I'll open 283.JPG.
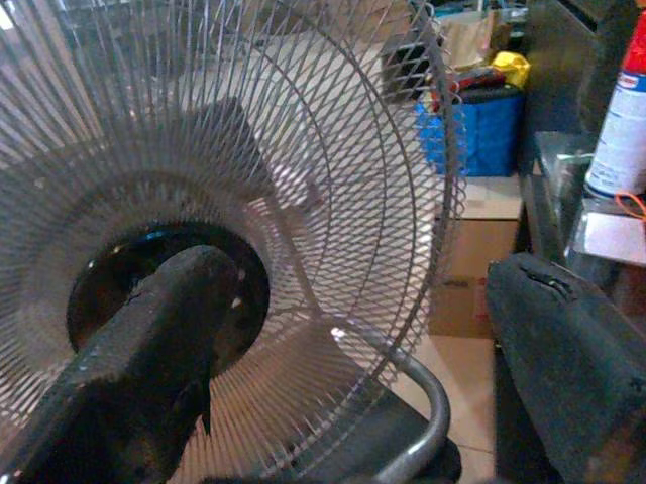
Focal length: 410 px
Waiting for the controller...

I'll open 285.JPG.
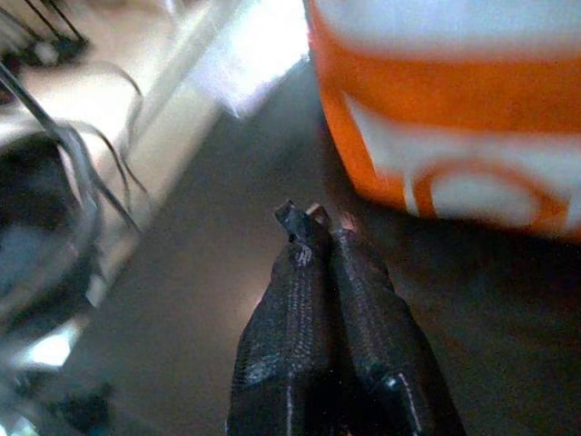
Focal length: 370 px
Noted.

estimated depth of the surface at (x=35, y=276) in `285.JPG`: 0.349 metres
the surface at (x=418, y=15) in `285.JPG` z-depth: 0.092 metres
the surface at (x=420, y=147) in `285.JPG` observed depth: 0.131 metres
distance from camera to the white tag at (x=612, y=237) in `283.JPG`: 0.437 metres
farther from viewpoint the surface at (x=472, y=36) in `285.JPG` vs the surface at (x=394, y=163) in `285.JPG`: the surface at (x=394, y=163) in `285.JPG`
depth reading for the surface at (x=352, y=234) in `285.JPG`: 0.092 metres
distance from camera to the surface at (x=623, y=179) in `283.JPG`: 0.474 metres
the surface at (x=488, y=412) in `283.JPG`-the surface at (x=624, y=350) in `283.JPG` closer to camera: the surface at (x=624, y=350) in `283.JPG`
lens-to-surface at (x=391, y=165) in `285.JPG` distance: 0.150 metres
